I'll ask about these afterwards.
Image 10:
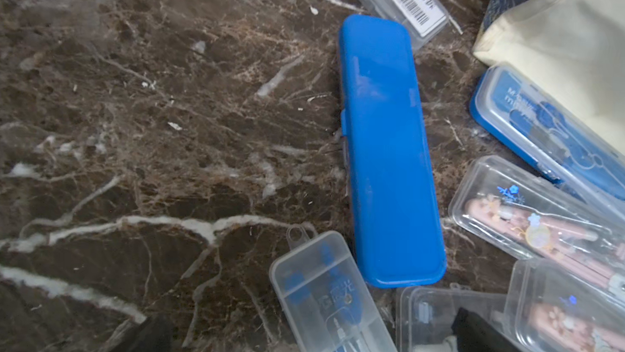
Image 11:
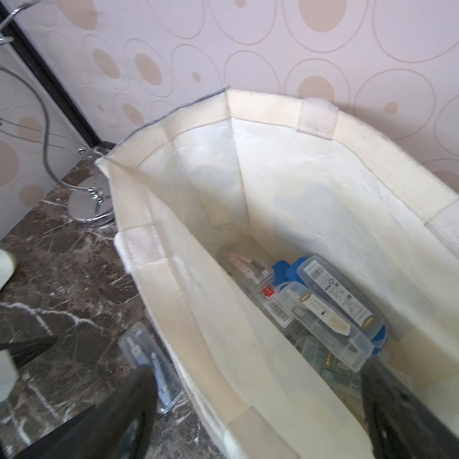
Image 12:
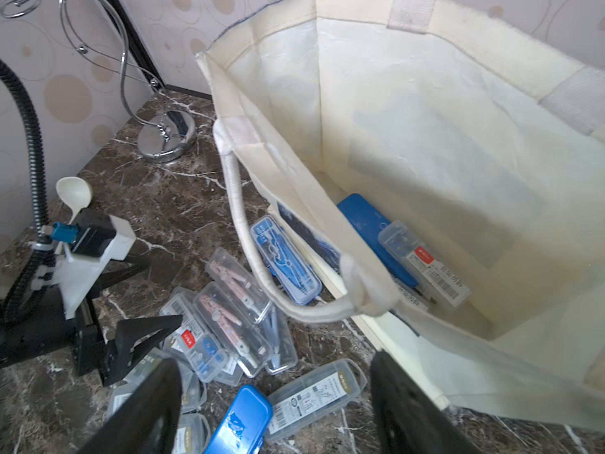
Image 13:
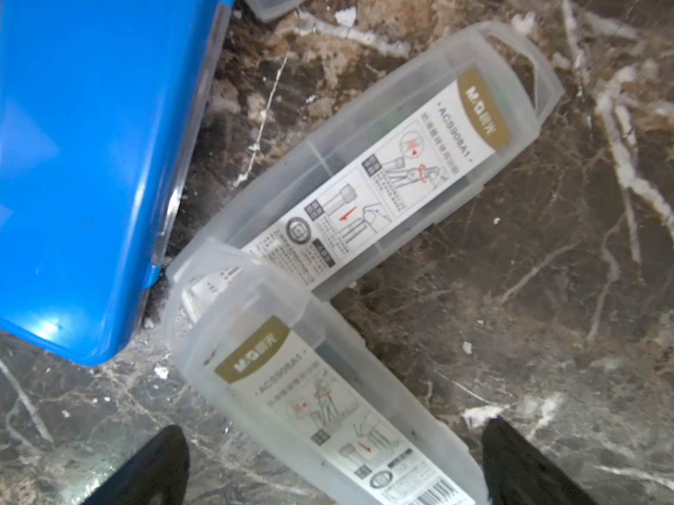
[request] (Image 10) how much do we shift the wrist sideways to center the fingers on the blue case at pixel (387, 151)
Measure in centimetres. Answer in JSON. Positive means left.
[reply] {"left_cm": -4.5}
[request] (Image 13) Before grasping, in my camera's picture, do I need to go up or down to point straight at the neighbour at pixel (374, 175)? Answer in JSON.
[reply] {"value": "up"}
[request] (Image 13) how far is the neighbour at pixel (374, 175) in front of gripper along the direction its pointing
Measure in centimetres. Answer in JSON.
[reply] {"value_cm": 4.0}
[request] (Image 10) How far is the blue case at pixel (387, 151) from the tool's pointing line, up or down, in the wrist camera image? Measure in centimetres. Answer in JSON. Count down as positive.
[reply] {"down_cm": -2.0}
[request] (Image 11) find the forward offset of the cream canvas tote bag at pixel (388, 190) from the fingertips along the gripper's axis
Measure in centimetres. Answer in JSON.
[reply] {"value_cm": 15.0}
